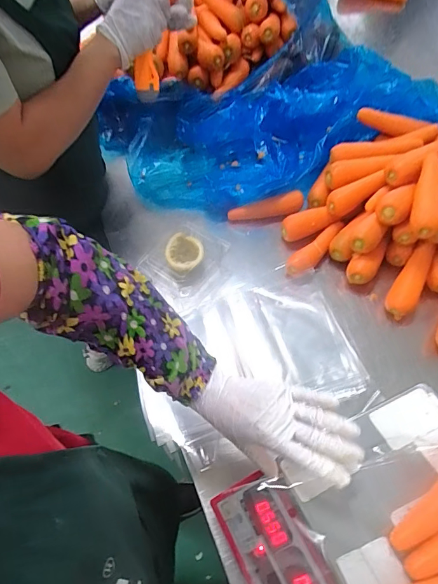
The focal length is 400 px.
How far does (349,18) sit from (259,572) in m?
1.633

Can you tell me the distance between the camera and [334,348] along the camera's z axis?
0.656 metres

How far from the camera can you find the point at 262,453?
0.424 m

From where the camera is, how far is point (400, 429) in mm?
464

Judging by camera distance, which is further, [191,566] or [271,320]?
[191,566]

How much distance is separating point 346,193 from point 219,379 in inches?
19.63

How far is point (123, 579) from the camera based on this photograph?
26.0 cm

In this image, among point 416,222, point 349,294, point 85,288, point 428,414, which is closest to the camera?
point 85,288

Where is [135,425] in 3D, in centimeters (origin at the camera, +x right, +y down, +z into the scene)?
(-31.0, 49.7, 141.0)

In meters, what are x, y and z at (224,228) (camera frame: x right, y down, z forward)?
(0.010, -0.126, 0.843)

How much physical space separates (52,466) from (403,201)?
0.649 m

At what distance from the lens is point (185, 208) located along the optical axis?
2.888ft

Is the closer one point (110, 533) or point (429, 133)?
point (110, 533)

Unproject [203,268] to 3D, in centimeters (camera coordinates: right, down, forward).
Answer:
(-2.9, -4.0, 73.9)

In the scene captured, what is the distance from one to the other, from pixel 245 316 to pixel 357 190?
0.319m

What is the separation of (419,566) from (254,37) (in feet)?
3.934

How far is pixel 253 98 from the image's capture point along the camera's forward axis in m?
0.952

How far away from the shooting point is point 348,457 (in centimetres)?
38.6

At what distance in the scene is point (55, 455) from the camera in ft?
0.779

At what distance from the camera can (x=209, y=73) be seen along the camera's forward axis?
3.591 feet

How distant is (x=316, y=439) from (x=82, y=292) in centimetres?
27.3

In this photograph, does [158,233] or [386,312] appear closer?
[386,312]

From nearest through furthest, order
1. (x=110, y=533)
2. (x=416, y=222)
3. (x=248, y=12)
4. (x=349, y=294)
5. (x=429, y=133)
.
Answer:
(x=110, y=533) < (x=416, y=222) < (x=349, y=294) < (x=429, y=133) < (x=248, y=12)
